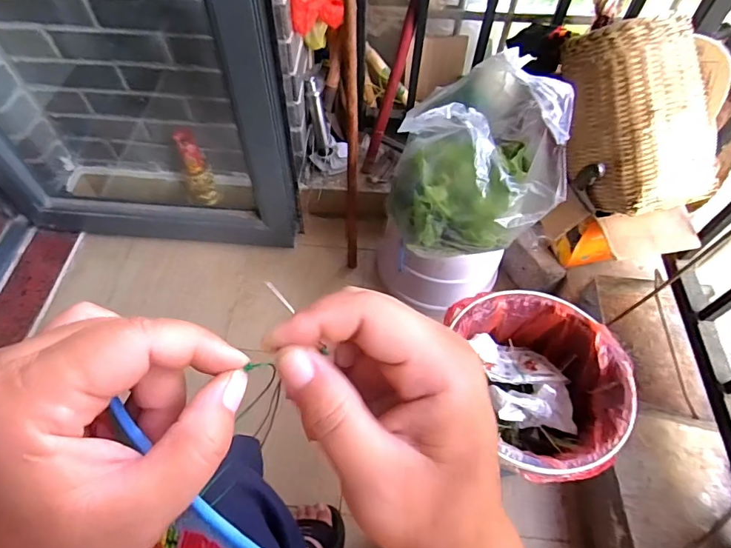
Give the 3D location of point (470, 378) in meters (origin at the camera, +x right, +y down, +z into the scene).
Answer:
(0.037, 0.037, 0.164)

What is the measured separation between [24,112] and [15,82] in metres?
0.068

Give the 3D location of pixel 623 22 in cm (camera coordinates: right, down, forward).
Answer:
(40.9, -40.1, 75.3)

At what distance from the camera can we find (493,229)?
0.788 metres

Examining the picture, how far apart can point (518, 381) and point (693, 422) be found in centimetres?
33.6

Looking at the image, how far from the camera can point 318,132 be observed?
1133 mm

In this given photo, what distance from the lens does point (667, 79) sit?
75.1 centimetres

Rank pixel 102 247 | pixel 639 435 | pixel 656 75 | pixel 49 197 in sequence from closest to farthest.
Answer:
pixel 656 75 < pixel 639 435 < pixel 49 197 < pixel 102 247

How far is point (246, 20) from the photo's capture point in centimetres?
68.3

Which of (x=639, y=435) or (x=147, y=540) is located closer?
(x=147, y=540)

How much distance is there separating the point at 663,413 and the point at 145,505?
933mm

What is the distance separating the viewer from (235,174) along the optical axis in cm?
123.2

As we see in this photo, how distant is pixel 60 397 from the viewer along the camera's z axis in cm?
12.7

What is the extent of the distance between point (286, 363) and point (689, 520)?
91.0cm

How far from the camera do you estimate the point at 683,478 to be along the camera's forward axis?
818 mm

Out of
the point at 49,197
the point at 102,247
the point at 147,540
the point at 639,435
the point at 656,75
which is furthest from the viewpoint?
the point at 102,247

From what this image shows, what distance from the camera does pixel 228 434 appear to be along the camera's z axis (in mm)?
153

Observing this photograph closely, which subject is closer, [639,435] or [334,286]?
[639,435]

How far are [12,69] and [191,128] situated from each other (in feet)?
1.272

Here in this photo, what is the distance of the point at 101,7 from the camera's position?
0.855 meters

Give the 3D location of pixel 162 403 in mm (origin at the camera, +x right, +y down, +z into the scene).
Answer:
(-74, 47, 163)

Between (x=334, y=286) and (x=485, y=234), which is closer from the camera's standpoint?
(x=485, y=234)

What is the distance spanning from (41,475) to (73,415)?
1.7 cm
